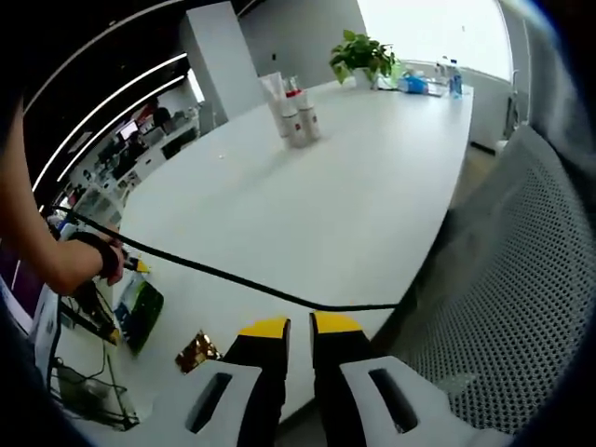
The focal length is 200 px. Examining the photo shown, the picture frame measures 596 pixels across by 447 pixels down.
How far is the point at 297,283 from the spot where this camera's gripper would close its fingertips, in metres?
0.078

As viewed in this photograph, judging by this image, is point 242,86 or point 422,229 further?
point 242,86

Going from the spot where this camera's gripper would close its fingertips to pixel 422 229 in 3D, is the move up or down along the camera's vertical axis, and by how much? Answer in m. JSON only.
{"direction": "up", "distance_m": 0.043}

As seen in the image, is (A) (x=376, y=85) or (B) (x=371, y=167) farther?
(A) (x=376, y=85)

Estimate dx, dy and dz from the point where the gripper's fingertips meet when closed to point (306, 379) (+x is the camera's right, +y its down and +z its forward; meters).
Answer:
(0.007, 0.083, 0.006)

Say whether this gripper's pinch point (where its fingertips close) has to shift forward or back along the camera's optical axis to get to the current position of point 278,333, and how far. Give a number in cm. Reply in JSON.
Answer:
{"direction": "back", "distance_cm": 4.2}

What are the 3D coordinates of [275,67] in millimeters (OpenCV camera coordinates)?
(-444, -2652, 2569)

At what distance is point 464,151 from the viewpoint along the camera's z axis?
28.8 cm

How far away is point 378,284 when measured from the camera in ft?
0.579

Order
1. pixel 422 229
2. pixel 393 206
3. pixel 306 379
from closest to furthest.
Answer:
pixel 306 379 < pixel 422 229 < pixel 393 206

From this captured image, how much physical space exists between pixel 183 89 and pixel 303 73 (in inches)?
157.89

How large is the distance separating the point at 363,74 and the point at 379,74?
0.388 feet

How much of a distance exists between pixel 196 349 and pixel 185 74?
253.67 inches

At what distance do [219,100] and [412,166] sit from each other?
2.900 m

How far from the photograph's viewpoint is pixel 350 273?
19.4 cm

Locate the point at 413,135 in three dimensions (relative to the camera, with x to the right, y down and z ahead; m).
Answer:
(0.260, -0.203, 0.369)

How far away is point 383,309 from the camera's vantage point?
6.22 inches

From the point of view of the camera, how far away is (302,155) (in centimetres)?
40.4

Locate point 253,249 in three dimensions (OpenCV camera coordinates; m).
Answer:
(-0.062, 0.033, 0.251)

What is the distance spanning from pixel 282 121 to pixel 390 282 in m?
0.378

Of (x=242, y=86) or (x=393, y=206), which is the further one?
(x=242, y=86)

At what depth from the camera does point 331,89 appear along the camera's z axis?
3.274ft

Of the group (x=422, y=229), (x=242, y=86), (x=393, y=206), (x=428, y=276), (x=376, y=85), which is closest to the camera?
(x=428, y=276)

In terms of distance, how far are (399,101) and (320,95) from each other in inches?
18.35

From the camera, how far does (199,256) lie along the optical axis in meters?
0.269

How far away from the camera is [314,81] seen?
2423 millimetres

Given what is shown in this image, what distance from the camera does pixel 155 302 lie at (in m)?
0.219
